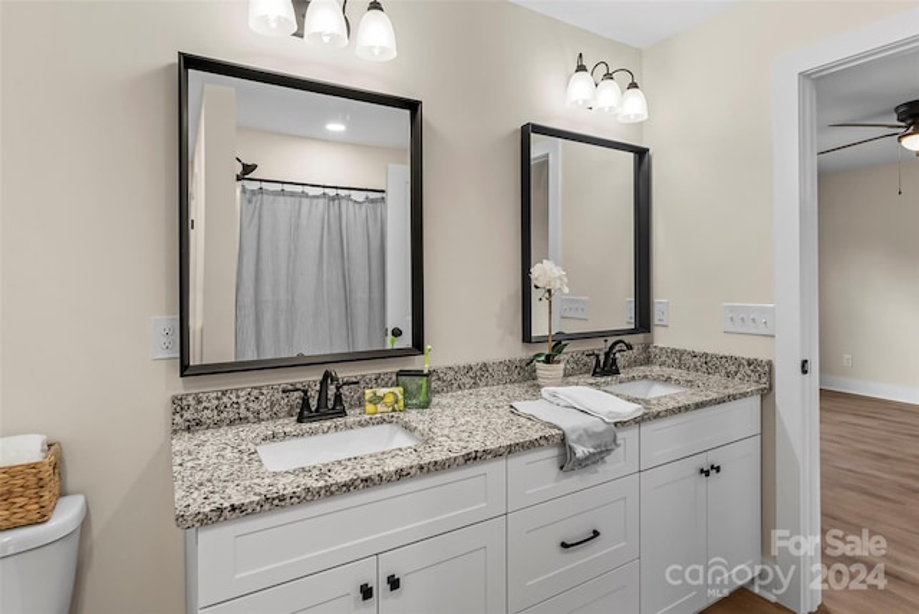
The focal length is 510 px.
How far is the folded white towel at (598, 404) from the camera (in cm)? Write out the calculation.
Edge pixels: (545, 387), (635, 418)
Actual span ≈ 31.5 cm
Span in the image = √((635 - 545)² + (418 - 387)²) = 95 px
Depth = focal length · actual span / span in the image = 510 · 31.5 / 95 = 169.1 cm
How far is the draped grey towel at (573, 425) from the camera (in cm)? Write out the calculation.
Edge pixels: (510, 405), (617, 447)
Actual span ≈ 33.5 cm
Span in the image = √((617 - 510)² + (447 - 405)²) = 115 px
Depth = focal length · actual span / span in the image = 510 · 33.5 / 115 = 148.6 cm
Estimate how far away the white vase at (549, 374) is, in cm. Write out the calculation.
Edge pixels: (535, 372), (564, 372)
Actual span ≈ 11.5 cm
Span in the image = 564 - 535 = 29 px
Depth = focal length · actual span / span in the image = 510 · 11.5 / 29 = 202.2 cm
